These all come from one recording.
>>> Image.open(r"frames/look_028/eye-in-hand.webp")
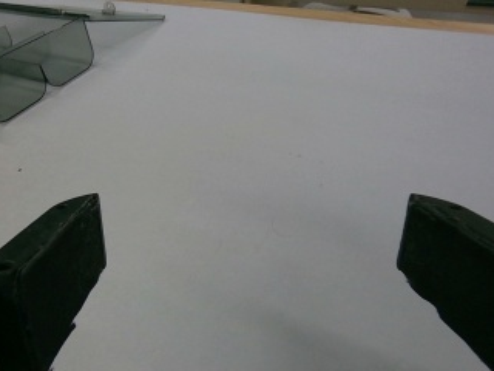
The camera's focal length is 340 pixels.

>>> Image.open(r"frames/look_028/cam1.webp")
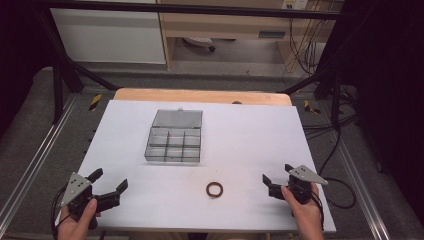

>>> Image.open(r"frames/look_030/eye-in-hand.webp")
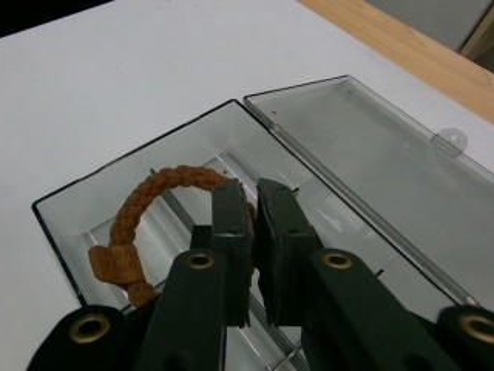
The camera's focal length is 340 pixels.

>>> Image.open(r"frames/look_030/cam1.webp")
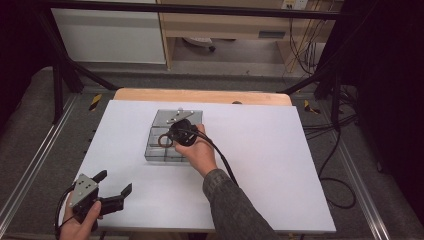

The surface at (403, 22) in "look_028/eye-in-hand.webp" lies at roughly 40 cm from the camera.
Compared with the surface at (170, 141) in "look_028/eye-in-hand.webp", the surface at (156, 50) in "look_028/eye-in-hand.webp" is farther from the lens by 11 cm.
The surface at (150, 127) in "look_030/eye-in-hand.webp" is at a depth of 24 cm.
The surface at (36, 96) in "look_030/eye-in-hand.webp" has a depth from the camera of 25 cm.
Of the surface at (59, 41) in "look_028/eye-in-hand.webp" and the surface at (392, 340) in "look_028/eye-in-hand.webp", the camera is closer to the surface at (392, 340) in "look_028/eye-in-hand.webp".
